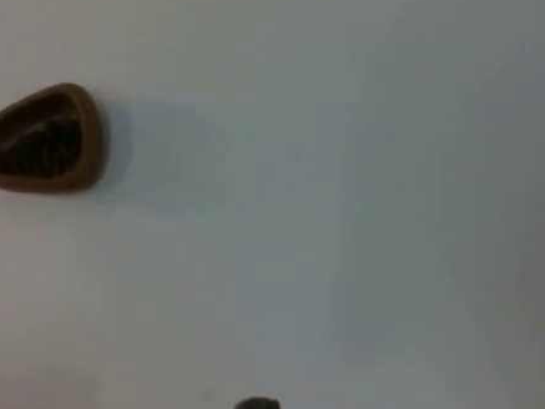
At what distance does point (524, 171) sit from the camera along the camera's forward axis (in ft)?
1.495

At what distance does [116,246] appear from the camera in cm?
49.8

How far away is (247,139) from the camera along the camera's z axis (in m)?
0.505

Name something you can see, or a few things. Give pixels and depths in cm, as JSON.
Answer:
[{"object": "cup", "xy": [36, 141], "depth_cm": 51.8}]

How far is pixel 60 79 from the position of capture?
55.5 centimetres

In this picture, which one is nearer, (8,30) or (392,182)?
(392,182)

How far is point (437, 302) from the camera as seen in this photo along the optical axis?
439 mm

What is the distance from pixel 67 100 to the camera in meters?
0.514

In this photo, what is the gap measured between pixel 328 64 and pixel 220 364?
210 millimetres

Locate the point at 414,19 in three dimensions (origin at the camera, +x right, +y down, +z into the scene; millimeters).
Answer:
(95, -123, 510)

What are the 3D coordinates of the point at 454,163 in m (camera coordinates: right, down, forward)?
(0.113, -0.025, 0.467)

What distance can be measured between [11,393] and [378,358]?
228 millimetres

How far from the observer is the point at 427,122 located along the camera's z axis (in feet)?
1.578

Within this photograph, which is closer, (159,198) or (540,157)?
(540,157)

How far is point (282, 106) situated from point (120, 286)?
157 mm

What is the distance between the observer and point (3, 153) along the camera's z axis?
1.702 ft

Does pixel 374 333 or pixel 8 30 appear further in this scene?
pixel 8 30

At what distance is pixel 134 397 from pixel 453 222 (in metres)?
0.219
